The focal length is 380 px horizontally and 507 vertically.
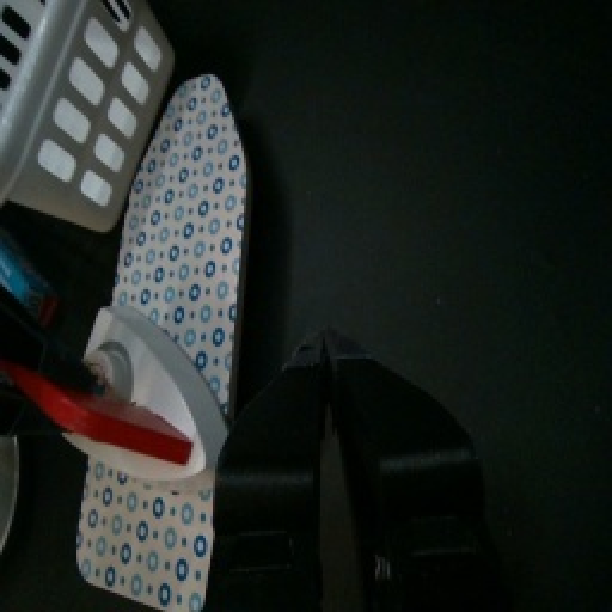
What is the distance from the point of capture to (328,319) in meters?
0.244

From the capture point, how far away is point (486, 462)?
7.62 inches

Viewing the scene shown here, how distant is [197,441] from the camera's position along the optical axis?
20.5 centimetres

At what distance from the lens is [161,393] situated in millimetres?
216

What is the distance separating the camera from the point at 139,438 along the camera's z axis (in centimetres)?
18.4

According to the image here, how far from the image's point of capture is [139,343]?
22.7 centimetres

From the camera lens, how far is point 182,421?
0.685 feet
